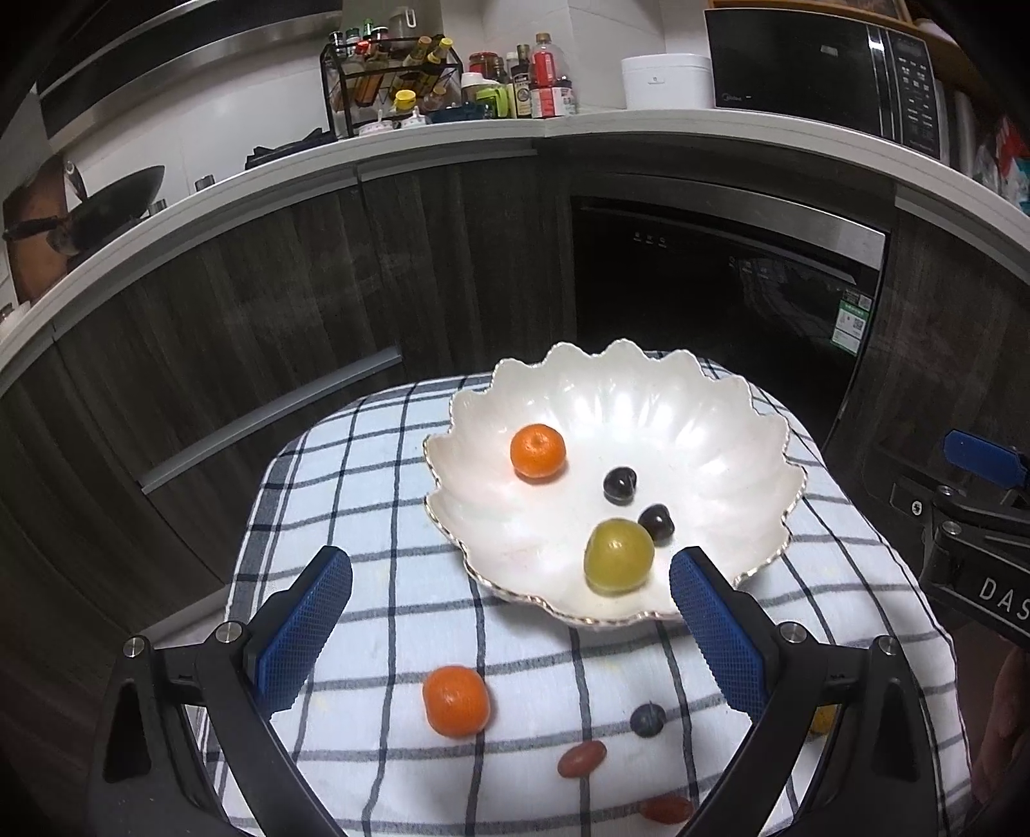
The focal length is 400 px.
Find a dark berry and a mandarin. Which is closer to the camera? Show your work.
Dark berry: at (647, 720), depth: about 17.3 cm
Mandarin: at (538, 452), depth: about 32.0 cm
Compare the depths: 17.3 < 32.0
Answer: dark berry
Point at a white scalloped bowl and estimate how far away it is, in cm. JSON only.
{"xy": [709, 413], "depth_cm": 33.2}
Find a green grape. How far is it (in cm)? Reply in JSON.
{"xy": [617, 555], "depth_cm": 22.7}
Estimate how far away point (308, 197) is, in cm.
47.1
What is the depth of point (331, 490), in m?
0.356
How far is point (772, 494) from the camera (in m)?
0.244
